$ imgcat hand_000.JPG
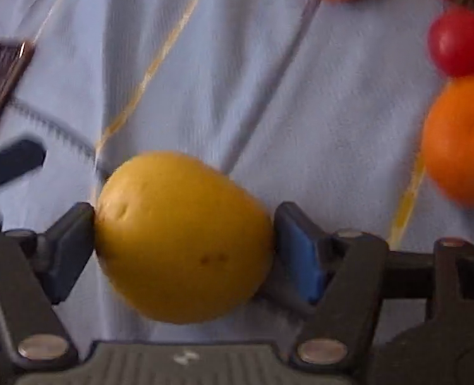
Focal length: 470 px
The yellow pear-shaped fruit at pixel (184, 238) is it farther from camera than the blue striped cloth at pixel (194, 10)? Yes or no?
no
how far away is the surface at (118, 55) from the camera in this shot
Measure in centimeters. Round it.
26
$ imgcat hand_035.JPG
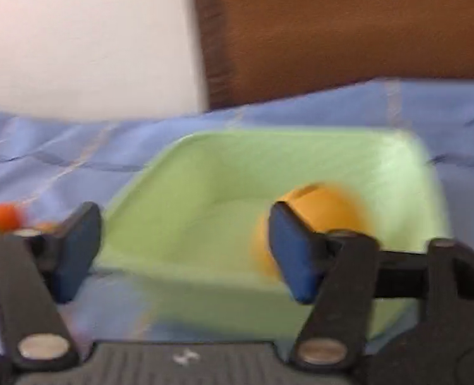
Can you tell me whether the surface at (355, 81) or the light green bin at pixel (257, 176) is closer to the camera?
light green bin at pixel (257, 176)
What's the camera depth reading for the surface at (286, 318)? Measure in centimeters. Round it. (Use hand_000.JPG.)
17
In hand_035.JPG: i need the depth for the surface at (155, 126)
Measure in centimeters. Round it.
50
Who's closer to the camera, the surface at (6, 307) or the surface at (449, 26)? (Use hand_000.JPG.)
surface at (6, 307)
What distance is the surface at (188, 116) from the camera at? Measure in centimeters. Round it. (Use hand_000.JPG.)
22
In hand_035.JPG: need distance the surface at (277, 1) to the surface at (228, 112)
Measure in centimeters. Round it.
12
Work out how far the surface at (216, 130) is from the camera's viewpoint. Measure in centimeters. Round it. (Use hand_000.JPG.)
21
